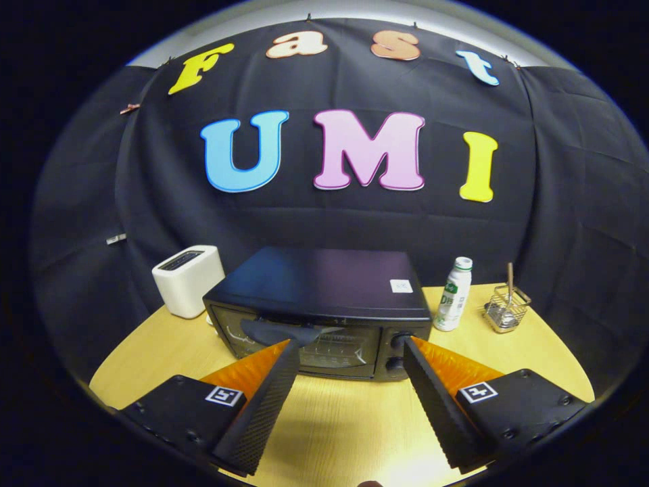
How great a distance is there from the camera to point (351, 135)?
0.668 meters

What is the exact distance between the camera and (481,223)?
72.3 cm

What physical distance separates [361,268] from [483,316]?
0.378 meters

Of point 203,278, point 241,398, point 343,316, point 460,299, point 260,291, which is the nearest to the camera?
point 241,398

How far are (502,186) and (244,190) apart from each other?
1018mm

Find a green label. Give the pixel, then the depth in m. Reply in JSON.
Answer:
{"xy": [453, 295], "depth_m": 0.392}

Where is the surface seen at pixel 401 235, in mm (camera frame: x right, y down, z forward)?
(273, -34, 758)

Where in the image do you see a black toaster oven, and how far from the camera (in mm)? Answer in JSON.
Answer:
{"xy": [320, 281], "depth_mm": 325}

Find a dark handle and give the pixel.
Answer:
[273, 331]

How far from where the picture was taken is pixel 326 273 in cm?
35.1

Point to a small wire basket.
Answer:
(506, 309)

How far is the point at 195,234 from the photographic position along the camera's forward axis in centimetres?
77.8

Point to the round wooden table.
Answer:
(347, 419)

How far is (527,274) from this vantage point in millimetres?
705

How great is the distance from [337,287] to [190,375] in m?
0.352

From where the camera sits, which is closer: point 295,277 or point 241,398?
point 241,398

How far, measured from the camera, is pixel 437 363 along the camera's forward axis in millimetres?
94

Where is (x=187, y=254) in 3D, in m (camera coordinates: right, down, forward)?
(-0.403, 0.032, 0.559)

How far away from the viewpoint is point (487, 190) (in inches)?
26.88

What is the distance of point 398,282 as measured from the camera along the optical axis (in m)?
0.308

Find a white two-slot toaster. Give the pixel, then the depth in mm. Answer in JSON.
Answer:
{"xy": [187, 279], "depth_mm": 488}

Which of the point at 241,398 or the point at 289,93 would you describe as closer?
the point at 241,398

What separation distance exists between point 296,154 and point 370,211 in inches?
13.47
